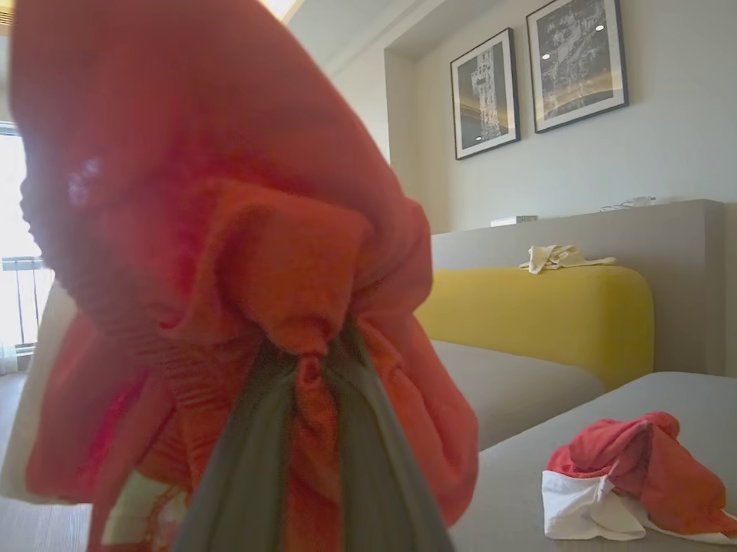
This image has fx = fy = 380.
[request] Which is nearer to us in this shot, point <651, 282> or point <351, 441>?
[reply] point <351, 441>
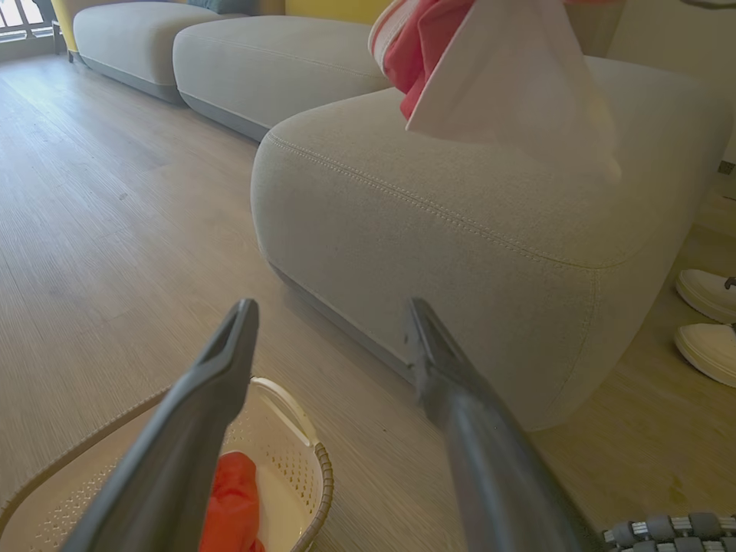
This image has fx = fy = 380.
[request] Which is nearer to us in this shot, point <47, 60> or point <85, 448>?
[reply] point <85, 448>
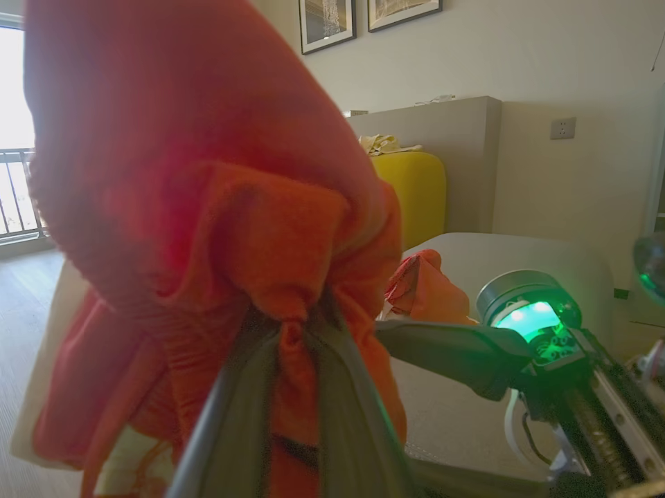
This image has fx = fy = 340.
[request] Which is nearer to us in this shot, point <18, 156> or point <538, 180>?
[reply] point <538, 180>
